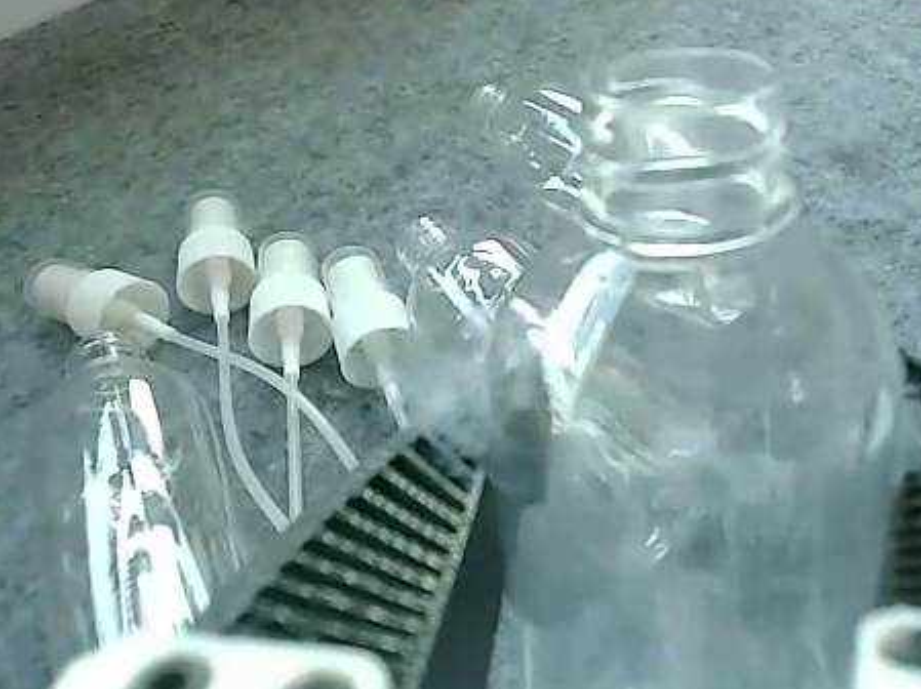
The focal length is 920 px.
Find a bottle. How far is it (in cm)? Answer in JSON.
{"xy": [142, 536], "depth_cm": 22.8}
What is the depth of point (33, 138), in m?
0.361
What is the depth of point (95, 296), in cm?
26.5
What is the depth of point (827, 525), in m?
0.101
